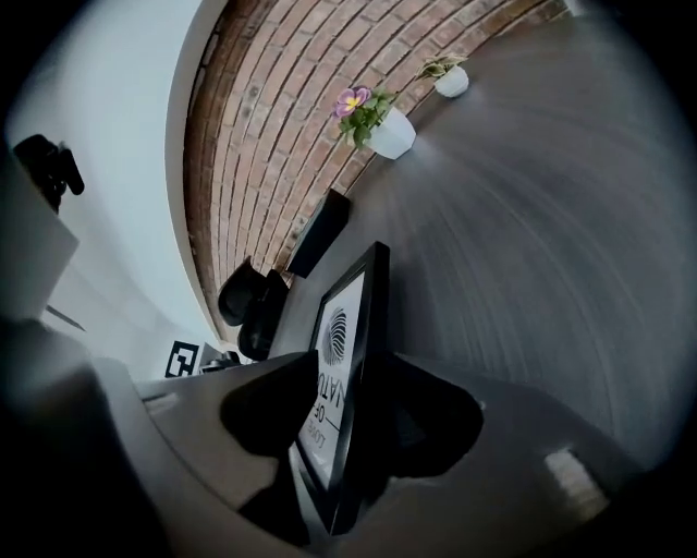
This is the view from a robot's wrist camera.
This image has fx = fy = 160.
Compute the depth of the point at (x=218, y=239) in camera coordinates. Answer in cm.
75.3
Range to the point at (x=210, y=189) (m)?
0.539
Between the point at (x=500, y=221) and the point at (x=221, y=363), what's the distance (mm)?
301
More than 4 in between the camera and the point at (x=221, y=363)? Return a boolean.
true
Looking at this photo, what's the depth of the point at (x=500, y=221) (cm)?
7.6
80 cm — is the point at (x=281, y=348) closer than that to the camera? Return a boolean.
true
